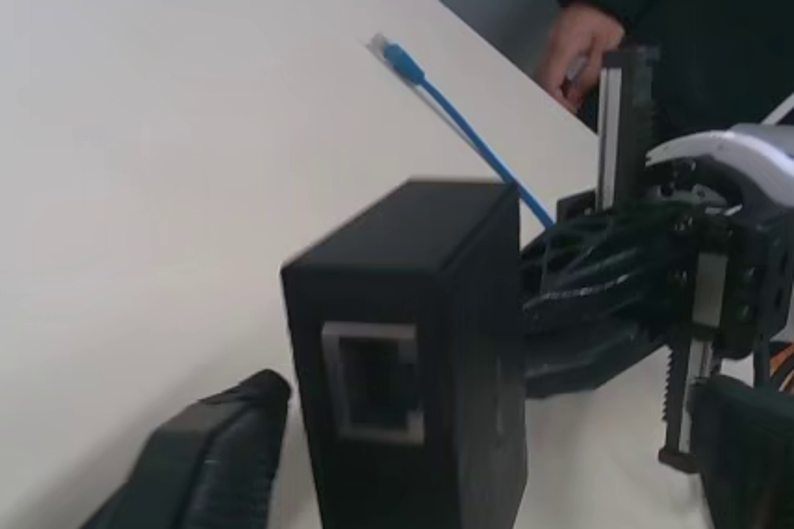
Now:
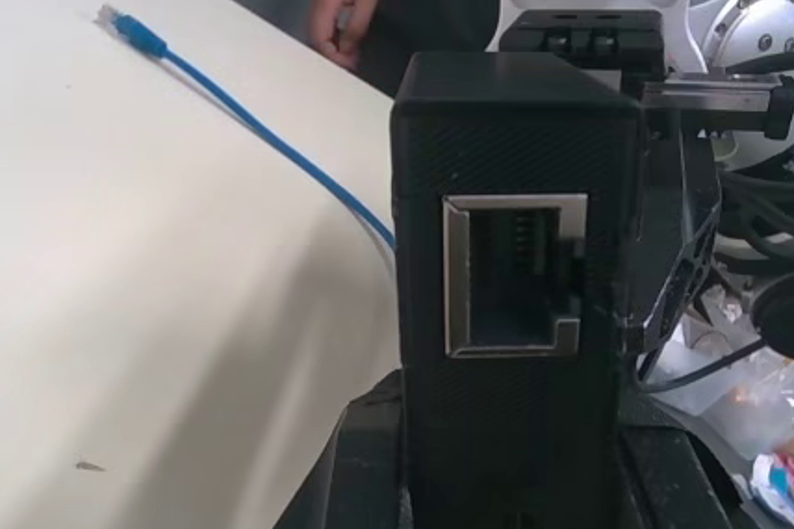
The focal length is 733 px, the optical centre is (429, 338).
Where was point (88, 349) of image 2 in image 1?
hidden
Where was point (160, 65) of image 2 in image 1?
[415, 91]
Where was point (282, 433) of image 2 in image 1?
hidden
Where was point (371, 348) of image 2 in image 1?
hidden
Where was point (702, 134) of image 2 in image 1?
moved
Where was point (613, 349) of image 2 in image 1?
on the gripper
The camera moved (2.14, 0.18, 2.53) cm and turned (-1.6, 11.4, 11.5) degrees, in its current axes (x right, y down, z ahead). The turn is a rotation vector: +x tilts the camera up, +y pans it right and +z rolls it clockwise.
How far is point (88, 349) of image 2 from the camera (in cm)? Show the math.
In image 1: hidden, so can't triangulate
Depth by eye ≈ 20.5 cm
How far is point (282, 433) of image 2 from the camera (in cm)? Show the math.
In image 1: hidden, so can't triangulate
Depth by eye ≈ 22.3 cm
